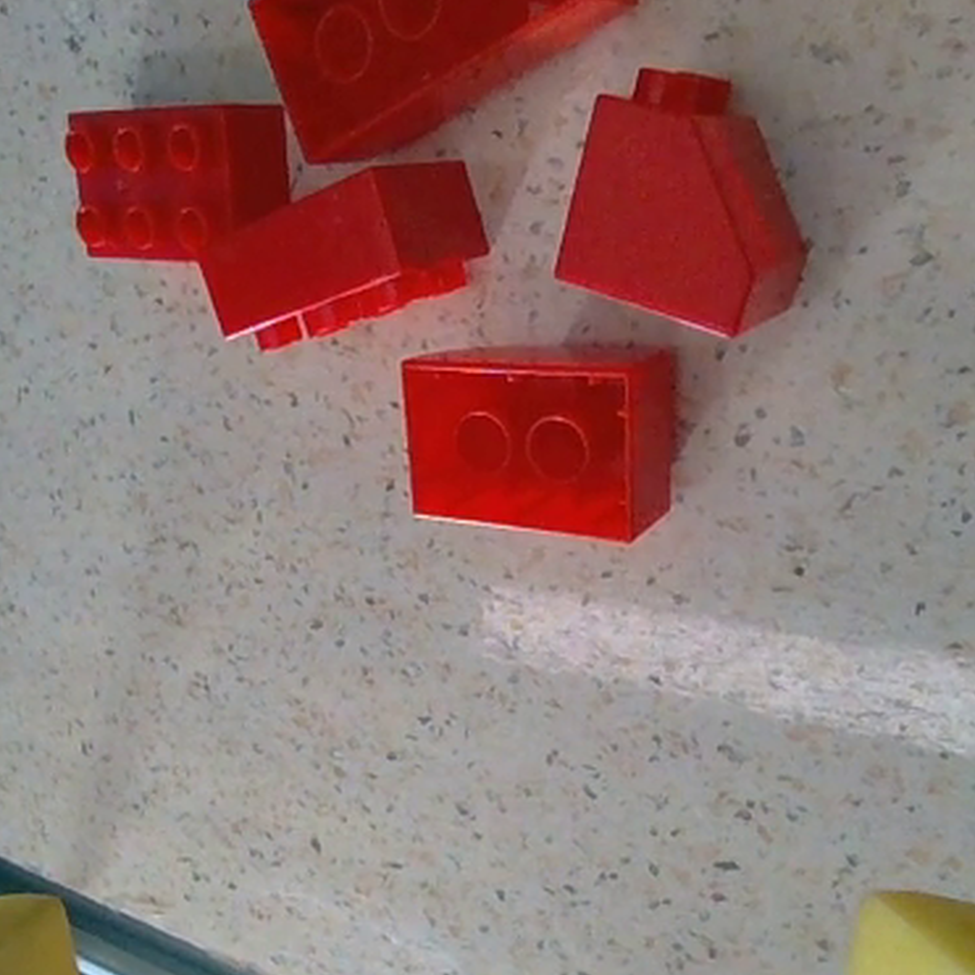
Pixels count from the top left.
In standard pixel coordinates, does the small red lego at pixel (534, 440) have a larger x-coordinate than the bigger red lego at pixel (166, 177)?
(a) no (b) yes

(b)

In a horizontally flipped copy of this photo, which side would the bigger red lego at pixel (166, 177) be on compared with the small red lego at pixel (534, 440), left or right?
(a) right (b) left

(a)

